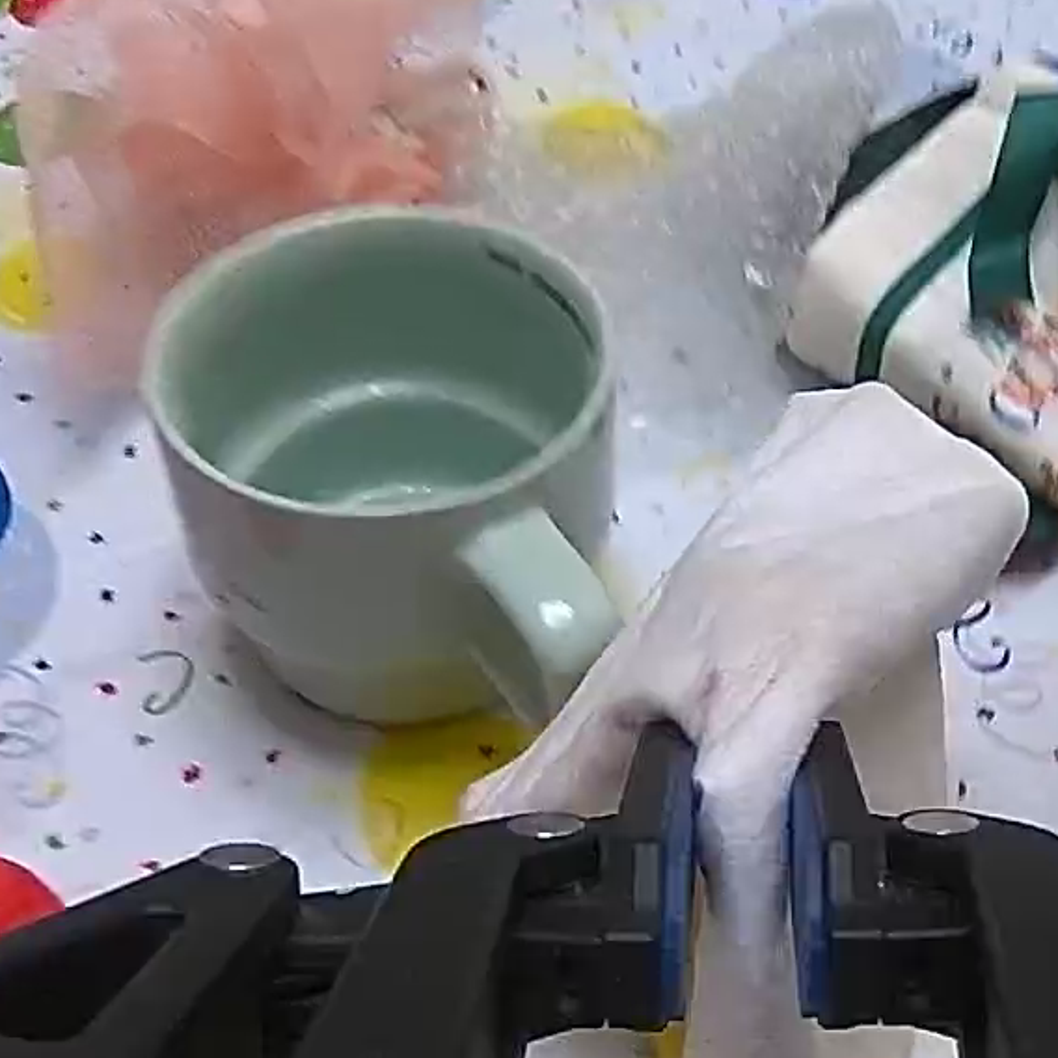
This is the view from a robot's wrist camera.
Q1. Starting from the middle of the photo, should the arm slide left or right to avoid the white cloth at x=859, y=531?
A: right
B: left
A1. B

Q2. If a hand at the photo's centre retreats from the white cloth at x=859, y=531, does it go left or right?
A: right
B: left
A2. B

